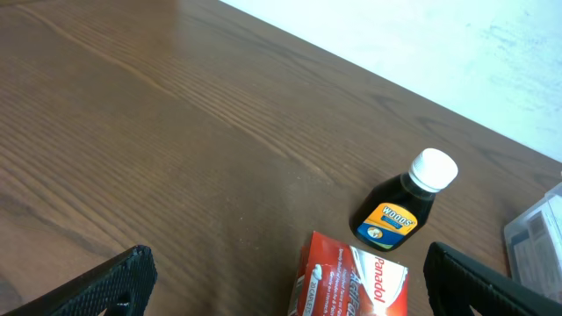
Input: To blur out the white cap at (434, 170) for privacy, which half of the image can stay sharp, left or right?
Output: left
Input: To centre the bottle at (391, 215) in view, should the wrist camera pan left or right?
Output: right
